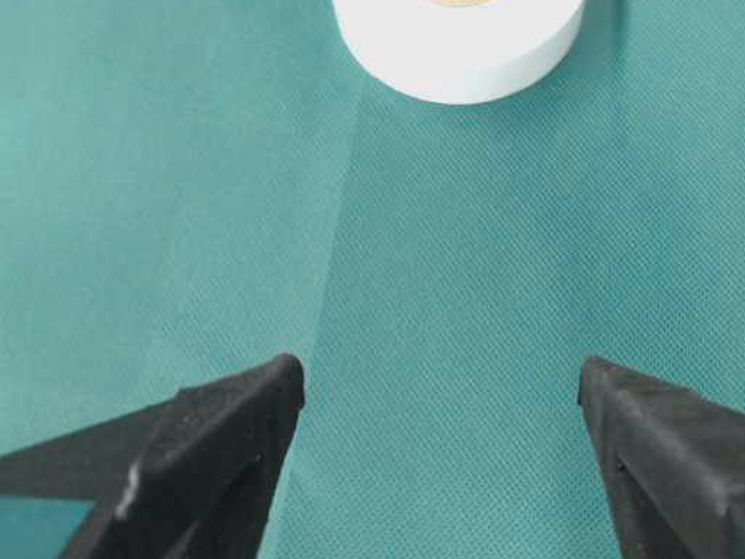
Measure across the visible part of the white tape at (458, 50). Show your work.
Physical size ≈ 6.6 cm
Edge pixels: (346, 45), (571, 45)
Size in pixels = 571 - 346 = 225 px
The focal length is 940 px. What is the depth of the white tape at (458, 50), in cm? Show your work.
Distance from the camera = focal length × physical size / size in pixels = 940 × 6.6 / 225 = 27.6 cm
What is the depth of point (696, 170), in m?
0.268
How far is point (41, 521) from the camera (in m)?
0.083
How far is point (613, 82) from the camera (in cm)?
27.8
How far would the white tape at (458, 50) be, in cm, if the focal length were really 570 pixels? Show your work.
Distance from the camera = focal length × physical size / size in pixels = 570 × 6.6 / 225 = 16.7 cm
